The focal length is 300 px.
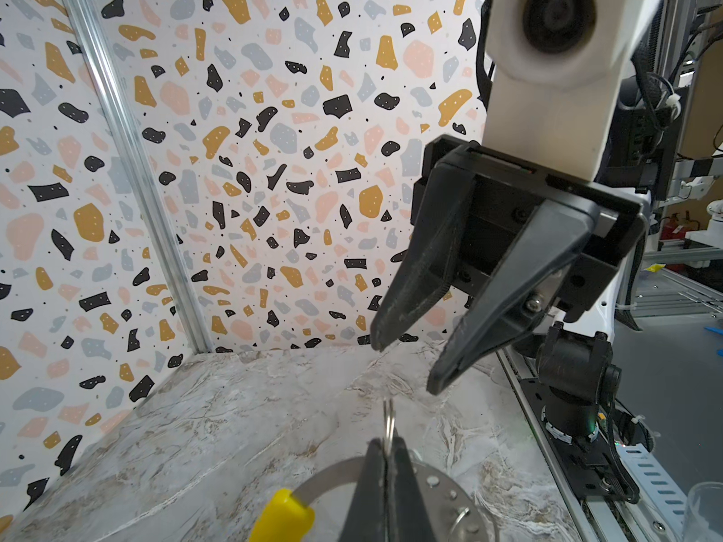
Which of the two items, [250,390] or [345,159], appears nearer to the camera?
[250,390]

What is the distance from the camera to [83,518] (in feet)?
1.36

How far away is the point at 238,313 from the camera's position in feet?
2.62

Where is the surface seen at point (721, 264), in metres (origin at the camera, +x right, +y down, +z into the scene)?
(1.189, -0.022, 0.915)

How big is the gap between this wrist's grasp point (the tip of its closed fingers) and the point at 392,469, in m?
0.02

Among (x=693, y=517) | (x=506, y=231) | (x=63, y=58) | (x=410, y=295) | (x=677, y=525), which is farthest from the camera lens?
(x=63, y=58)

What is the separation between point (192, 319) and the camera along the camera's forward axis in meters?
0.80

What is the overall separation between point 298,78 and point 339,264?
1.191ft

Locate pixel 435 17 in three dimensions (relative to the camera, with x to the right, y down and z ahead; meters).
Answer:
(0.138, -0.432, 0.567)

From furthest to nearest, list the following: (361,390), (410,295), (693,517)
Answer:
(361,390) > (693,517) > (410,295)

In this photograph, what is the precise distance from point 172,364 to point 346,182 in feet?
1.89

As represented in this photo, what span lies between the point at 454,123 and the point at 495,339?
0.58 metres

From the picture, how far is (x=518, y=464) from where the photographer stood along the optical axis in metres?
0.38

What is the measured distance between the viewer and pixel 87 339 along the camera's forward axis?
0.58 metres

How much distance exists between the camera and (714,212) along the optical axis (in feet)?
3.13

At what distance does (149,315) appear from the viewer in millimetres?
706

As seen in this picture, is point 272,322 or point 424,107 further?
point 272,322

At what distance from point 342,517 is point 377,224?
1.701 ft

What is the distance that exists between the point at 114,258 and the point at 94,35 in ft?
1.30

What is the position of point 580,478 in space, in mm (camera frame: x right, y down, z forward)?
(269, 237, 341)

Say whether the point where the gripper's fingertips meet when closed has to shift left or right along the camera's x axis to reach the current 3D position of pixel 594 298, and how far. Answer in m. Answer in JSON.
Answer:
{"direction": "right", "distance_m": 0.099}

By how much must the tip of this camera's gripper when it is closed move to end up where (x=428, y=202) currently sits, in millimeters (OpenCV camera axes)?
(23, -82, 39)

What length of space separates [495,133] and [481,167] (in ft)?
0.07

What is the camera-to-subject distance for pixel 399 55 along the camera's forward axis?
0.59 m

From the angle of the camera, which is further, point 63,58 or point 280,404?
point 63,58

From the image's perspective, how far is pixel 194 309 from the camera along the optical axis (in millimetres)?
798

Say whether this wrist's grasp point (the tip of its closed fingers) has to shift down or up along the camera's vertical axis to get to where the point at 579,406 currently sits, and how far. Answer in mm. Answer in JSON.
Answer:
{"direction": "down", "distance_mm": 110}
